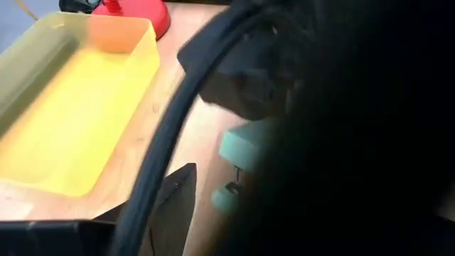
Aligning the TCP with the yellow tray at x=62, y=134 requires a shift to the left.
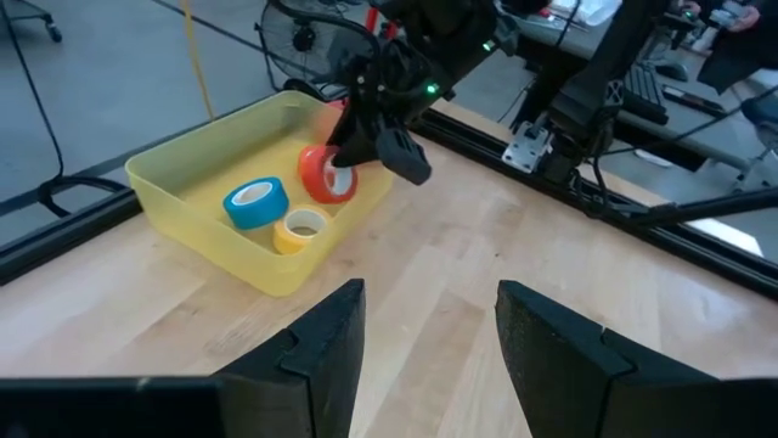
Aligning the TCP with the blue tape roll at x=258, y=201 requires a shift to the left.
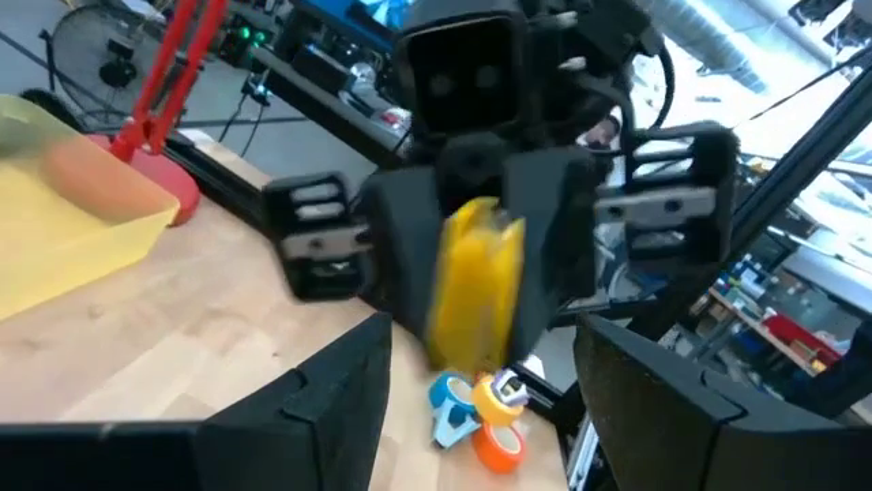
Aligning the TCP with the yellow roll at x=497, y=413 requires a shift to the right.
